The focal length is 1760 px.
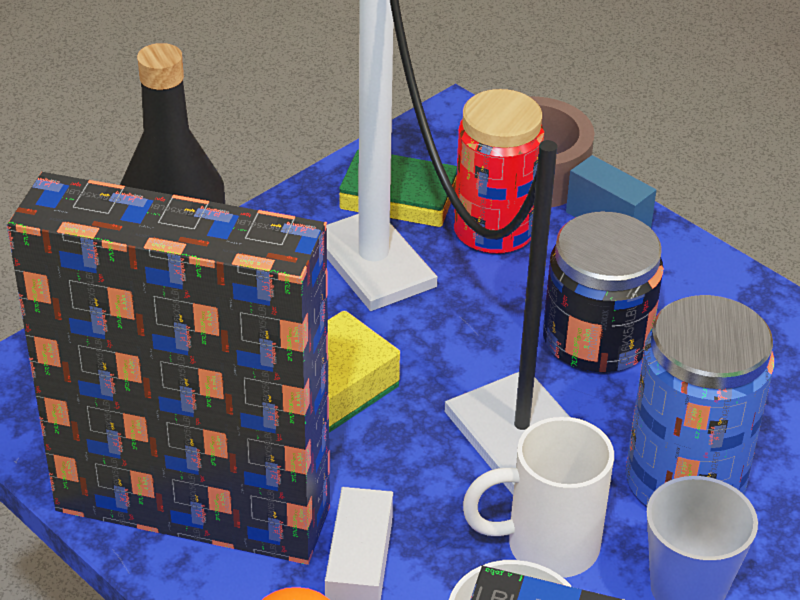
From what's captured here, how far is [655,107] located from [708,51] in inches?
7.43

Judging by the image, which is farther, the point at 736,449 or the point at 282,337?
the point at 736,449

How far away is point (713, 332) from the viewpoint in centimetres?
121.2

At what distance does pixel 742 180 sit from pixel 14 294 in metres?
1.070

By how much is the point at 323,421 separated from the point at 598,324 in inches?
10.31

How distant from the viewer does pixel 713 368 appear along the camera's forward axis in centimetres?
118.5

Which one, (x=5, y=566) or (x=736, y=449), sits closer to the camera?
(x=736, y=449)

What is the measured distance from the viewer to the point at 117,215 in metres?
1.104

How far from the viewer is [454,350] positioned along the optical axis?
1412 millimetres

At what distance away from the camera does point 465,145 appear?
1439mm

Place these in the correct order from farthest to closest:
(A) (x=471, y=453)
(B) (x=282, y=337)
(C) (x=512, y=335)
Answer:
(C) (x=512, y=335)
(A) (x=471, y=453)
(B) (x=282, y=337)

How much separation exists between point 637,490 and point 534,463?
9.2 centimetres

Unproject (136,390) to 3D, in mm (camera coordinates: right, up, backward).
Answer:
(-175, -60, -1169)

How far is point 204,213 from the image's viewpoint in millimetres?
1107

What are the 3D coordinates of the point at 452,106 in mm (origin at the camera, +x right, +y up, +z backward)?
(50, 183, -1660)

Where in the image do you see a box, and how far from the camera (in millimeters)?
[178,362], 1140 millimeters

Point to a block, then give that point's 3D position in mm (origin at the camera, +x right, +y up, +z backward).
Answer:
(608, 192), at (177, 91, -1494)

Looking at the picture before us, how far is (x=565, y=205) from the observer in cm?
155.3

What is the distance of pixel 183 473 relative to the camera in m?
1.213
